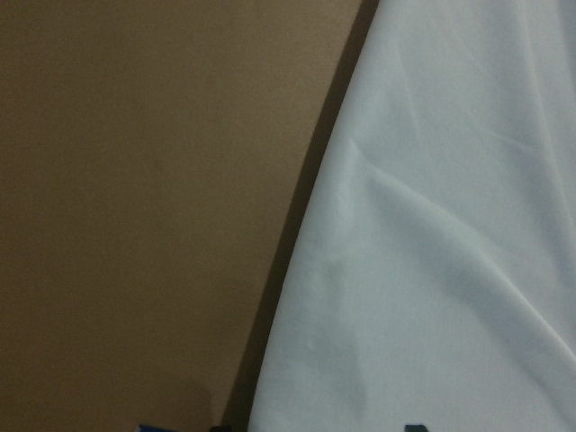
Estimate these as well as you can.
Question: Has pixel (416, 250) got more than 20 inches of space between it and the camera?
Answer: No

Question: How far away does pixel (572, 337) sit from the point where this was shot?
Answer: 9.6 inches

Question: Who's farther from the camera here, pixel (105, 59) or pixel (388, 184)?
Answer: Pixel (388, 184)

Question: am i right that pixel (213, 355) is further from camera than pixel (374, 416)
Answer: No

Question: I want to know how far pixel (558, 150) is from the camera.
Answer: 9.9 inches

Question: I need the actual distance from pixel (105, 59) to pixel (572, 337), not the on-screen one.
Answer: 11.0 inches

